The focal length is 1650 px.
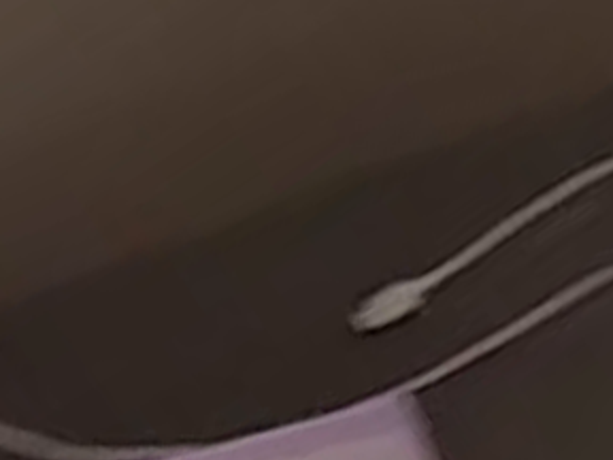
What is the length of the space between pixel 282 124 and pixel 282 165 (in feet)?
0.050

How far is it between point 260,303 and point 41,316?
0.083 metres

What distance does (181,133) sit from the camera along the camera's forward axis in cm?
60.9

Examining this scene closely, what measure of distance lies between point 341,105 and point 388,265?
64 millimetres

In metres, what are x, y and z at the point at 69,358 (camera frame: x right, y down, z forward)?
(-0.084, 0.046, 0.592)

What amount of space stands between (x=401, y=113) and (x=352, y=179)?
0.031 meters

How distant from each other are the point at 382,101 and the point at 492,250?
70 millimetres

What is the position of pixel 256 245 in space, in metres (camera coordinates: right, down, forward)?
(-0.019, 0.006, 0.623)

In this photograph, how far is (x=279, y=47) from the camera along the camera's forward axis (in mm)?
614

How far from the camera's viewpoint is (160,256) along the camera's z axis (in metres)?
0.609

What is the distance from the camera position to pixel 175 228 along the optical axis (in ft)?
2.006

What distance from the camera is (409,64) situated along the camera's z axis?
626mm

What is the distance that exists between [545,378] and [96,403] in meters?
0.165

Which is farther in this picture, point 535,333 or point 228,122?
point 228,122

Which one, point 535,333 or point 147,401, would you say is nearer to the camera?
point 535,333

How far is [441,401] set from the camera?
54.2 cm

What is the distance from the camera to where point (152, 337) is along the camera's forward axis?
0.606m

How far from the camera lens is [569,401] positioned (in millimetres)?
535

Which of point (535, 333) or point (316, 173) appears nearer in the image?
point (535, 333)

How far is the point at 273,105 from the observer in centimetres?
61.9

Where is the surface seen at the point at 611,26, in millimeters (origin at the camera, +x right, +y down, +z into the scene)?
(116, -77, 626)
